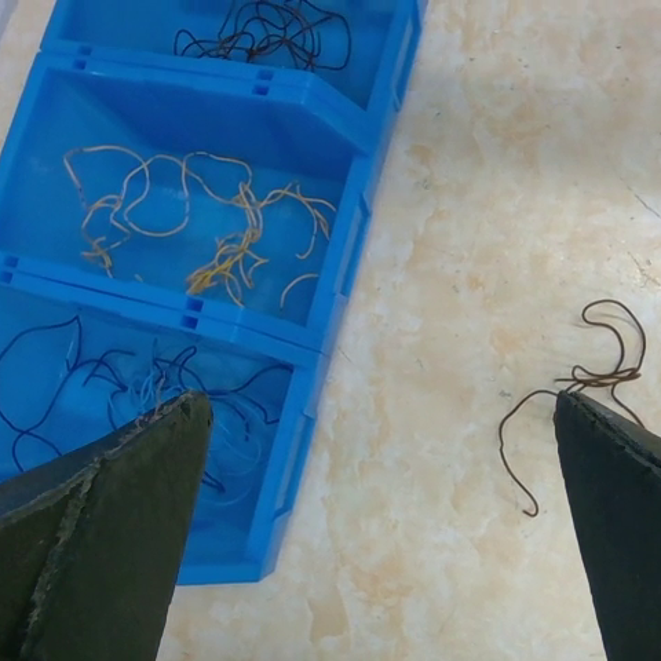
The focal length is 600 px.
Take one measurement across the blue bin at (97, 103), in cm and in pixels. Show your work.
Actual size ≈ 14.8 cm
Edges: (150, 301), (210, 78)
Apparent size = √((210 - 150)² + (301 - 78)²) = 231 px
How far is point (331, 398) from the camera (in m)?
0.443
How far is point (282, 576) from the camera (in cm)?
42.7
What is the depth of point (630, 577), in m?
0.104
